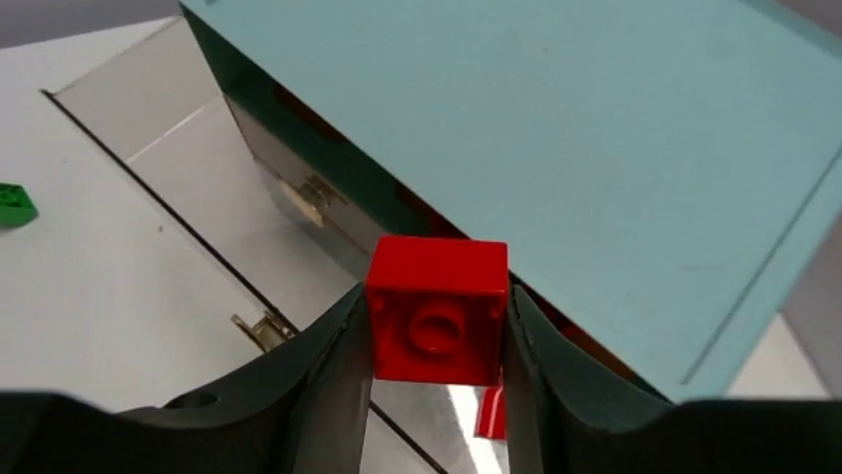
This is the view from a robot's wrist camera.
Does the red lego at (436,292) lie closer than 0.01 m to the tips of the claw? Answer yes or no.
No.
